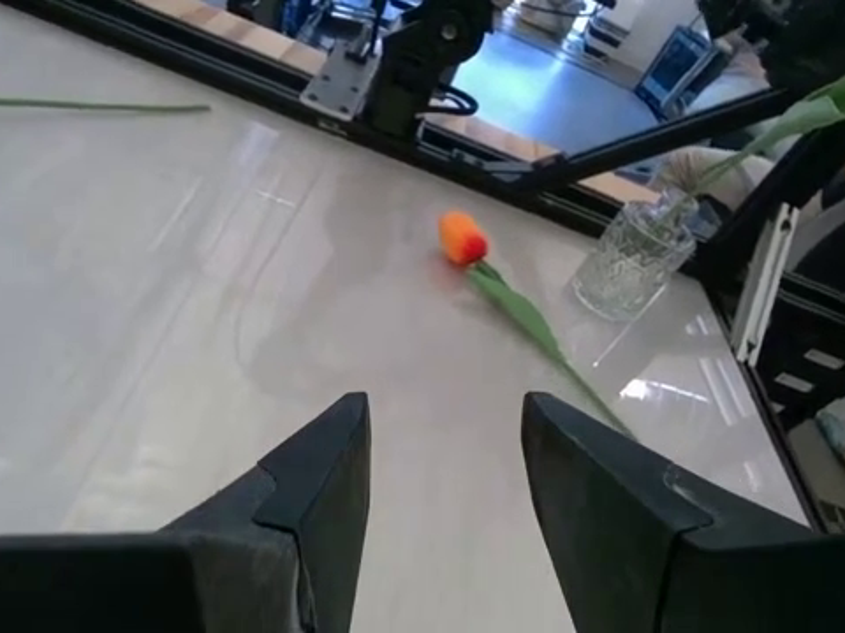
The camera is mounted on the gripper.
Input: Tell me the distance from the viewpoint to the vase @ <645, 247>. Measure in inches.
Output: That's 17.3 in.
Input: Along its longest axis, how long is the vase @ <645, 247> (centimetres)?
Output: About 10.9 cm, I think.
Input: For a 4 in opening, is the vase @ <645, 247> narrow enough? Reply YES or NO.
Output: YES
